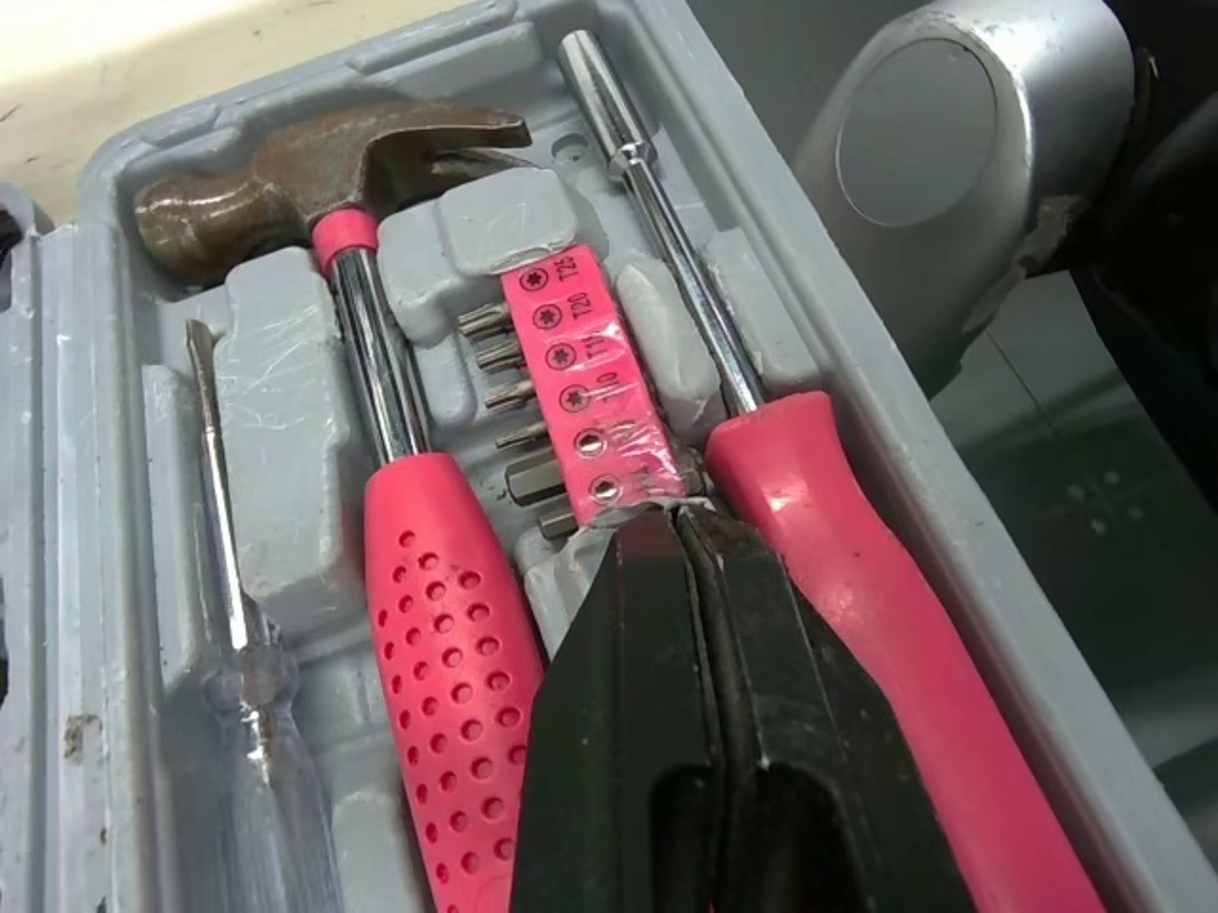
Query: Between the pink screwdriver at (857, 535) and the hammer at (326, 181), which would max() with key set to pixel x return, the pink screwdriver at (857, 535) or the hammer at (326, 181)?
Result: The pink screwdriver
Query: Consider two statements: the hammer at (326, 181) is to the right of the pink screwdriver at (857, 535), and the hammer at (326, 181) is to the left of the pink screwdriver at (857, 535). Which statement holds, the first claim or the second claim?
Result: The second claim
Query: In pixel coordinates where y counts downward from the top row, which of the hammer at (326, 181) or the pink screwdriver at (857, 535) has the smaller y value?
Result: The hammer
